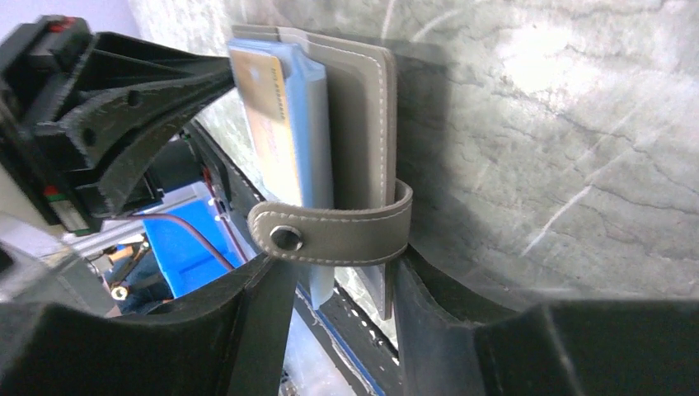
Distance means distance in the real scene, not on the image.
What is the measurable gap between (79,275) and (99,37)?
144 mm

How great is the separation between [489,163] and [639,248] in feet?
0.131

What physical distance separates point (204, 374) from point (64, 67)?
17.6 cm

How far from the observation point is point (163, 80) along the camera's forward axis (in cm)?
20.3

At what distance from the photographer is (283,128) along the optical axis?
0.174 m

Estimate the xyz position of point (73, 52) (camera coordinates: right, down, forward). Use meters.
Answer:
(-0.140, -0.071, 0.175)

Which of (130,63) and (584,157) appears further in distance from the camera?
(130,63)

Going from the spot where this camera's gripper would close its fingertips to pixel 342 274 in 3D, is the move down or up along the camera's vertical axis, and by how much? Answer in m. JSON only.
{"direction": "down", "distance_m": 0.032}

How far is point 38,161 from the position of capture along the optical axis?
0.142 m

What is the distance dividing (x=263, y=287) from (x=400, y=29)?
86 millimetres

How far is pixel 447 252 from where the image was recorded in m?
0.134

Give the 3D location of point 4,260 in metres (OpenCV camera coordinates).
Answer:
(-0.106, 0.019, 0.107)

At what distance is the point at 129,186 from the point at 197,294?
125 mm

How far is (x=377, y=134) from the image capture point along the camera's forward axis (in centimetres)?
10.9

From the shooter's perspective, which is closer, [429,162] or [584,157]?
[584,157]

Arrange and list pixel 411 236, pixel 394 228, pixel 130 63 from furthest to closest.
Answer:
pixel 130 63 → pixel 411 236 → pixel 394 228

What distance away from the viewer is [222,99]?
0.318 meters

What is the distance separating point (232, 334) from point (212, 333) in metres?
0.010

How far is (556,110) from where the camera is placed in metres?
0.080

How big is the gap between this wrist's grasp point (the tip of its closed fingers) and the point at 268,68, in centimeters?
8.3

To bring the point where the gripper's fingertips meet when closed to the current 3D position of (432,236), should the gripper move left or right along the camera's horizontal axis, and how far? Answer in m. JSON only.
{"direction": "right", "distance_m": 0.035}

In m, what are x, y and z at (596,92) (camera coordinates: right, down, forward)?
(0.049, -0.021, 0.072)

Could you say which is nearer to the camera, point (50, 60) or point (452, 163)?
point (452, 163)

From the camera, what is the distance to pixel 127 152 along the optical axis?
17.4 centimetres

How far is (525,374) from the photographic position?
0.127 ft

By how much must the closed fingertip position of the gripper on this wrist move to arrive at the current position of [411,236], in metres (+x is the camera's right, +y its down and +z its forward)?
(0.029, -0.002, 0.000)

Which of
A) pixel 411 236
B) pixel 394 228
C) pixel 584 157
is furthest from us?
pixel 411 236
